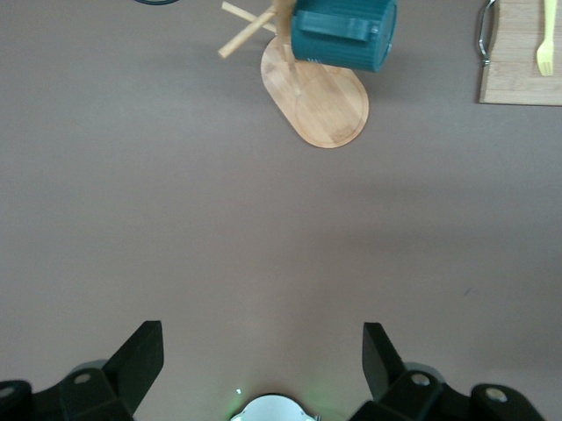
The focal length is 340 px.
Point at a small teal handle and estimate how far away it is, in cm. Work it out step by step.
Pixel: (352, 28)
Edges: (297, 19), (370, 31)
Span in pixels = √((370 − 297)² + (31 − 19)²) = 74 px
Real span ≈ 7.4 cm
Depth = focal length × real span / span in pixels = 340 × 7.4 / 74 = 34.0 cm
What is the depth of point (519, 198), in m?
0.633
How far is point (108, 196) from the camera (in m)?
0.646
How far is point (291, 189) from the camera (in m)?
0.637
